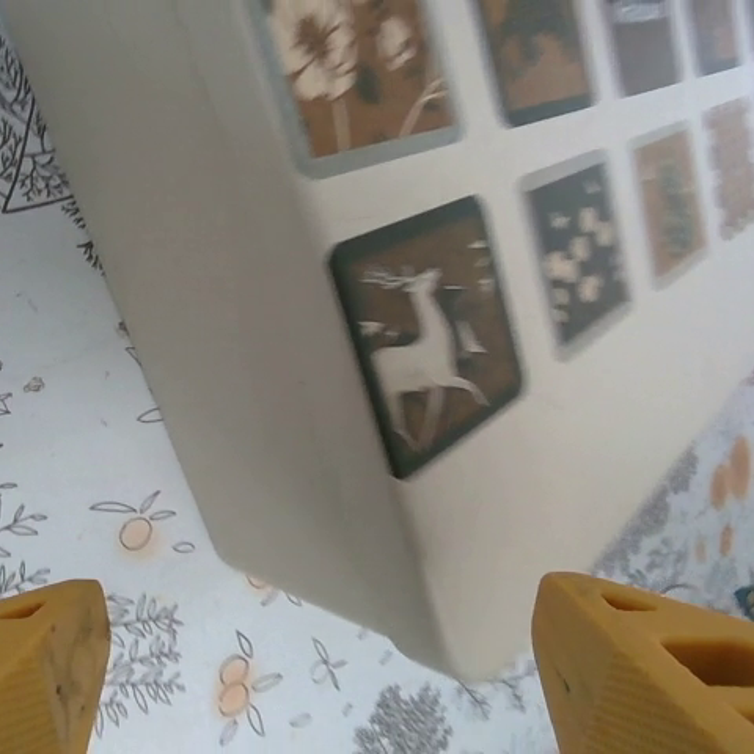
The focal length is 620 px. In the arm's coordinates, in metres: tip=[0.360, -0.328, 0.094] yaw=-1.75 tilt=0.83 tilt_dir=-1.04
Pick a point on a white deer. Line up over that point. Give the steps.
White deer: at (424, 365)
Spot straight below the gripper: (118, 534)
Gap right in the picture ≈ 0.017 m
Gap up in the picture ≈ 0.037 m
Picture right, in the arm's axes = (cos(yaw), sin(yaw)) = (cos(-1.75), sin(-1.75)) = (-0.178, -0.984)
Picture up, in the arm's axes = (-sin(yaw), cos(yaw)) = (0.984, -0.178)
Move = gap right × picture right + gap up × picture up = 0.017 × (-0.178, -0.984) + 0.037 × (0.984, -0.178) = (0.033, -0.023) m
New position = tip + move = (0.360, -0.328) + (0.033, -0.023) = (0.393, -0.351) m
Distance to move = √(0.033² + (-0.023)²) = 0.040 m
Already lined up (within 0.02 m)? 0.040 ≥ 0.02, so no
